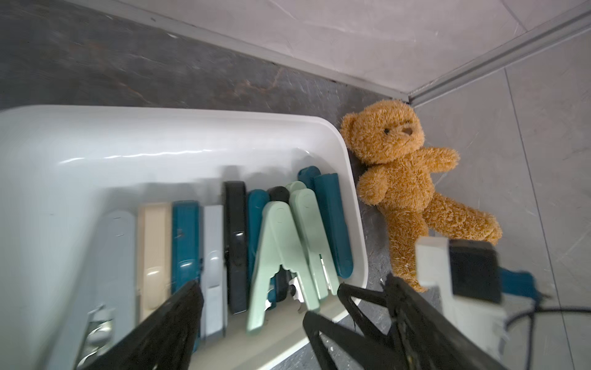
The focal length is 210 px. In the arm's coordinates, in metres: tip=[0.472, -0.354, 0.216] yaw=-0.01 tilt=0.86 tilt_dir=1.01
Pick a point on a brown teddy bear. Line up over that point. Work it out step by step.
Brown teddy bear: pixel (382, 134)
Spot straight below the gripper: (220, 257)
Error right in the image: about 0.245 m
Error up in the image: about 0.175 m
Image right, in the arm's axes = (cos(yaw), sin(yaw)) = (cos(-0.01), sin(-0.01)) = (1.000, -0.010)
Image up, in the arm's axes = (-sin(yaw), cos(yaw)) = (0.010, 1.000)
Move = error right * image right + error up * image up = 0.245 * (1.000, -0.010) + 0.175 * (0.010, 1.000) = (0.247, 0.173) m
Goal = tip + move = (0.472, -0.354) + (0.247, 0.173) = (0.719, -0.181) m
Length of the move = sqrt(0.247^2 + 0.173^2) = 0.302 m
Lined up before moving (within 0.02 m)? 0.302 >= 0.02, so no
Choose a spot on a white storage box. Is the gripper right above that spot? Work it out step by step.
White storage box: pixel (89, 161)
Spot straight below the gripper: (220, 257)
Error right in the image: about -0.128 m
Error up in the image: about 0.091 m
Image right, in the arm's axes = (cos(yaw), sin(yaw)) = (cos(-0.01), sin(-0.01)) = (1.000, -0.010)
Image up, in the arm's axes = (-sin(yaw), cos(yaw)) = (0.010, 1.000)
Move = error right * image right + error up * image up = -0.128 * (1.000, -0.010) + 0.091 * (0.010, 1.000) = (-0.127, 0.092) m
Goal = tip + move = (0.472, -0.354) + (-0.127, 0.092) = (0.345, -0.262) m
Length of the move = sqrt((-0.127)^2 + 0.092^2) = 0.157 m
Lined up (within 0.02 m)? 0.157 >= 0.02, so no
